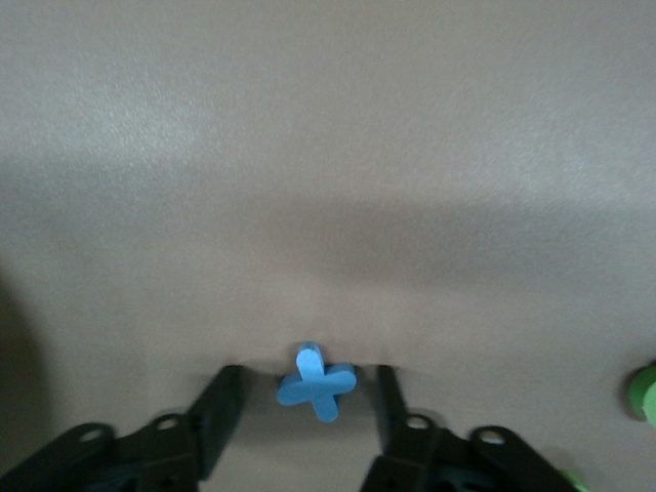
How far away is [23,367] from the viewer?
15.0 centimetres

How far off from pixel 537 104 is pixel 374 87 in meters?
0.06

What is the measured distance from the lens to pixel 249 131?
138 mm

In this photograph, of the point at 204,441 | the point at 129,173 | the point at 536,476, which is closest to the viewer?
the point at 536,476

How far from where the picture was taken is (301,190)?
5.56 inches

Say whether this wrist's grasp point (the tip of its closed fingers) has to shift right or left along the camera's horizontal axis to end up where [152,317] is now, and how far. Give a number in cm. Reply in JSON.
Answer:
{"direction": "left", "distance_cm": 5.7}

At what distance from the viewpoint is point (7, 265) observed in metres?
0.14

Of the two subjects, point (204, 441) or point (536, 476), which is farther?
point (204, 441)

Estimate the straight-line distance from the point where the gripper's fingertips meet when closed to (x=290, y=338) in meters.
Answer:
0.03

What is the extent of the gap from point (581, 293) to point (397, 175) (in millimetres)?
83

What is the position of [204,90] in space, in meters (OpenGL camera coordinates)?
(-0.044, 0.055, -0.136)

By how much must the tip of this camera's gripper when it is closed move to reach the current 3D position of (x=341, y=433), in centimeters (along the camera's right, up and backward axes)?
(1.4, -1.0, 0.9)

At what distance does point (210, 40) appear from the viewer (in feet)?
0.44

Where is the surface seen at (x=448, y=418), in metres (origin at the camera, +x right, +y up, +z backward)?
(0.046, -0.066, -0.155)

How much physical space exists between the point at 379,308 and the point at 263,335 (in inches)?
1.76

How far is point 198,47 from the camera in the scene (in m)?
0.13

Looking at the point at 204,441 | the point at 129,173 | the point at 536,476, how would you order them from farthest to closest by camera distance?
the point at 129,173 → the point at 204,441 → the point at 536,476

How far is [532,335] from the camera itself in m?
0.15

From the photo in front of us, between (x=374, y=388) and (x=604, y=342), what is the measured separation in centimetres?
9.0

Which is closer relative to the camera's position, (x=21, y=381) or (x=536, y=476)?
(x=536, y=476)

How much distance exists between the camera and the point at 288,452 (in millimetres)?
157

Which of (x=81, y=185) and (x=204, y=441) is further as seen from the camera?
(x=81, y=185)

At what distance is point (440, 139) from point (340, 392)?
3.83 inches

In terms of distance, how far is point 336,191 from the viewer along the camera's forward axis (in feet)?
0.46

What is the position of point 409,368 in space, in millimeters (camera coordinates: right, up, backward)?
(30, -45, -152)

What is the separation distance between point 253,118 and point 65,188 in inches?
2.84

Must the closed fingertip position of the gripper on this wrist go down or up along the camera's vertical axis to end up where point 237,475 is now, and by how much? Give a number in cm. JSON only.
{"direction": "down", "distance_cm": 2.8}
